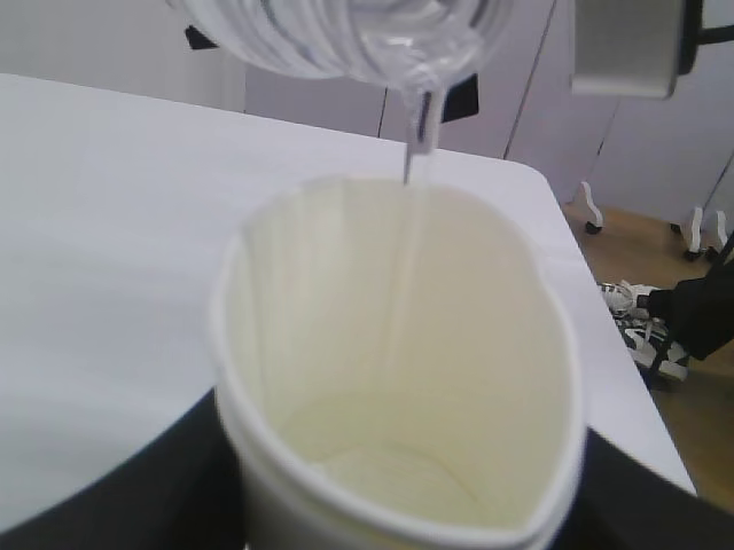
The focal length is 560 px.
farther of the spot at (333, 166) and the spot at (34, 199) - the spot at (333, 166)
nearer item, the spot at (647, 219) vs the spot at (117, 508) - the spot at (117, 508)
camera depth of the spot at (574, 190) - 2004 millimeters
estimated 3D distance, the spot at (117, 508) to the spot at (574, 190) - 2101 millimeters
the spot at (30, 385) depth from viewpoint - 229 millimeters
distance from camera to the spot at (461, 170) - 493 millimeters
